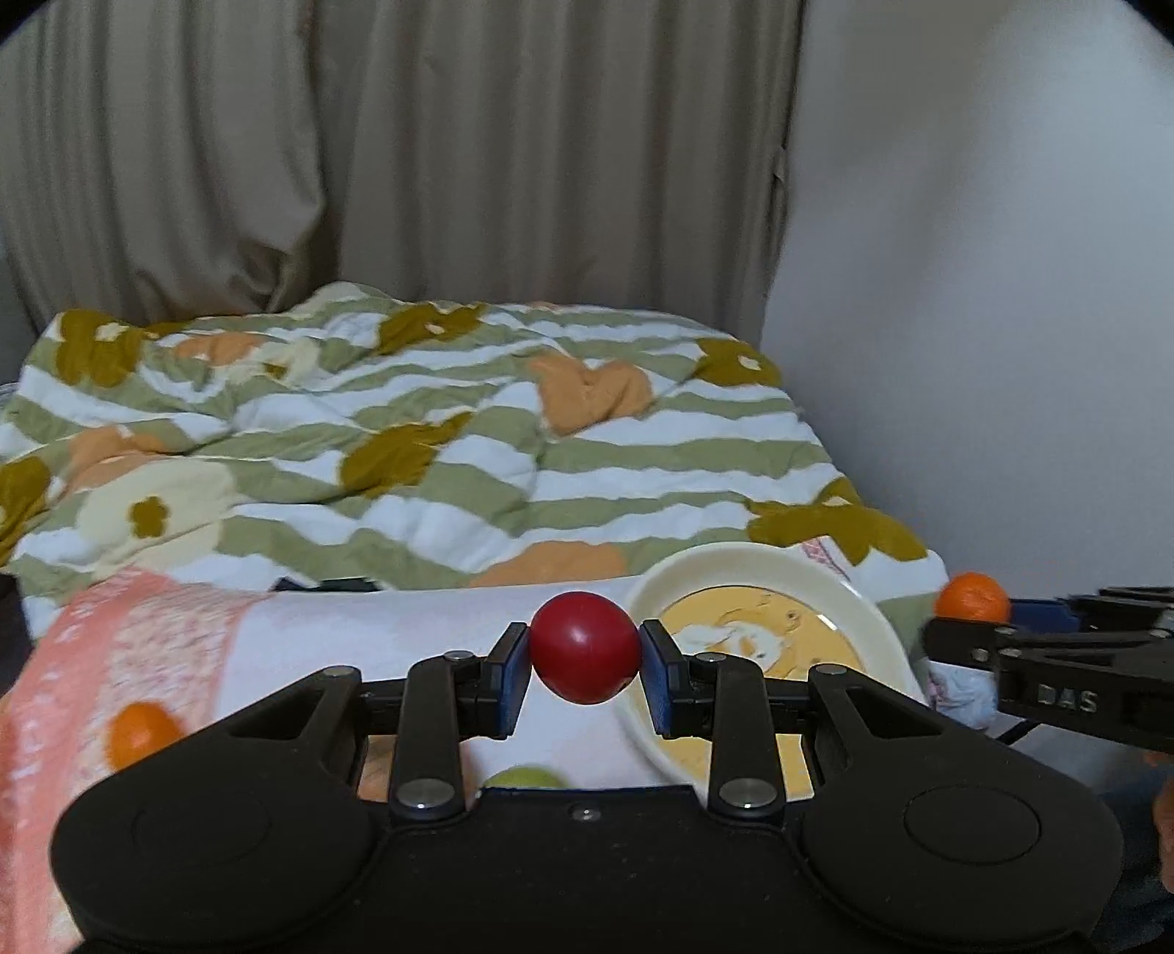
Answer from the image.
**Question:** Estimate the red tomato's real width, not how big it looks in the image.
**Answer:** 28 mm.

